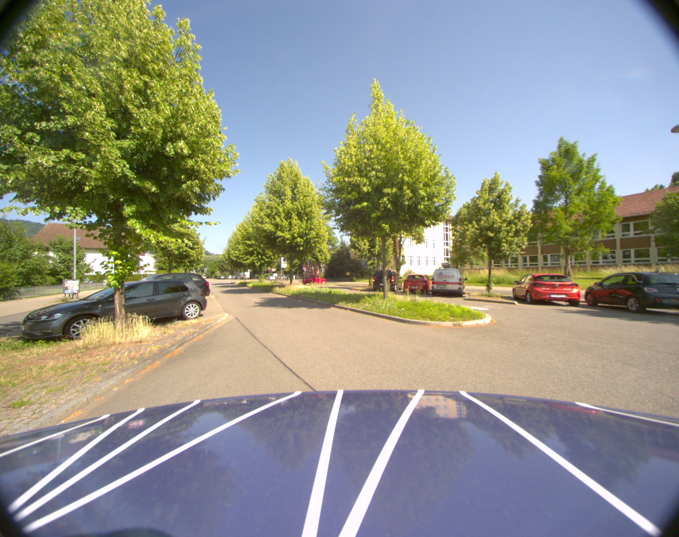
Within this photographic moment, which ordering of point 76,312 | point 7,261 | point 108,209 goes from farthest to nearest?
point 7,261 > point 76,312 > point 108,209

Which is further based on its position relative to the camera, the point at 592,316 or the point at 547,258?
the point at 547,258

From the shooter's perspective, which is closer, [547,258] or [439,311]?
[439,311]

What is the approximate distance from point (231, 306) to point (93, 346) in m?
7.61

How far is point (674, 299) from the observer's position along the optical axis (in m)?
7.59

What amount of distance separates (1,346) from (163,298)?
3266 mm

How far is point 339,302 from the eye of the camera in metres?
11.1

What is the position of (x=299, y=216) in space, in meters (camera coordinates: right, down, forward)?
(-3.02, -4.02, 17.55)

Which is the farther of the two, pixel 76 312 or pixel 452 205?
pixel 452 205

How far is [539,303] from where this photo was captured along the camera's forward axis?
12.4 m

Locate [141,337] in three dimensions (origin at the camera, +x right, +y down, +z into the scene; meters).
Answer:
(-4.47, 1.48, 5.36)

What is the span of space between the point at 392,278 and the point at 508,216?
842 centimetres

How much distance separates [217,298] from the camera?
16.7 meters

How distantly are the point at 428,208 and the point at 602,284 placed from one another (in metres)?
8.50

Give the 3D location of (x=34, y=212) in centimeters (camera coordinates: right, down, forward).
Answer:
(-565, -108, 440)

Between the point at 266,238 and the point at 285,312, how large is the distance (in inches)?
358

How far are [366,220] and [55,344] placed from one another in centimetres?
918

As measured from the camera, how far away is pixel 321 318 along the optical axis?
8401 millimetres

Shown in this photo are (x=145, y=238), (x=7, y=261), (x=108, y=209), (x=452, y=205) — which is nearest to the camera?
(x=108, y=209)

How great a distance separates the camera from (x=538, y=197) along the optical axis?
25.7 meters

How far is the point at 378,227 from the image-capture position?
8.17 meters

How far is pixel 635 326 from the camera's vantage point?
676cm

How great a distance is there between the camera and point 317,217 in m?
19.1
